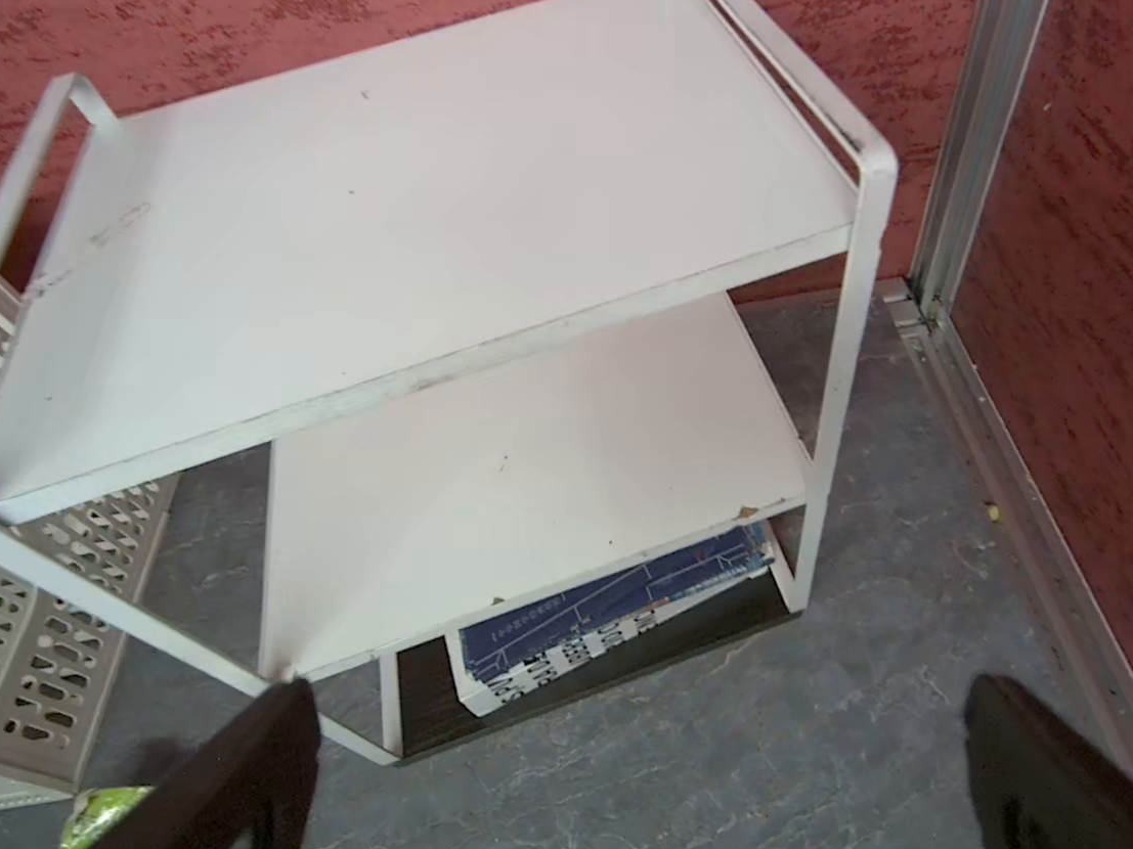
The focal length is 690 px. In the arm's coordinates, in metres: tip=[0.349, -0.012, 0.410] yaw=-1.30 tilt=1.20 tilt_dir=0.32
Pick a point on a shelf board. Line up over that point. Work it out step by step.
Shelf board: at (522, 478)
Where the gripper would land: (668, 805)
Offset right in the image ≈ -0.090 m
Offset up in the image ≈ 0.172 m
Image right, in the arm's axes = (cos(yaw), sin(yaw)) = (cos(-1.30), sin(-1.30)) = (0.267, -0.964)
Image up, in the arm's axes = (-sin(yaw), cos(yaw)) = (0.964, 0.267)
Move = offset right · image right + offset up · image up = -0.090 · (0.267, -0.964) + 0.172 · (0.964, 0.267) = (0.142, 0.133) m
Target = tip + move = (0.349, -0.012) + (0.142, 0.133) = (0.491, 0.121) m
Distance to move = √(0.142² + 0.133²) = 0.195 m
Lined up to begin with (within 0.02 m)? 0.195 ≥ 0.02, so no
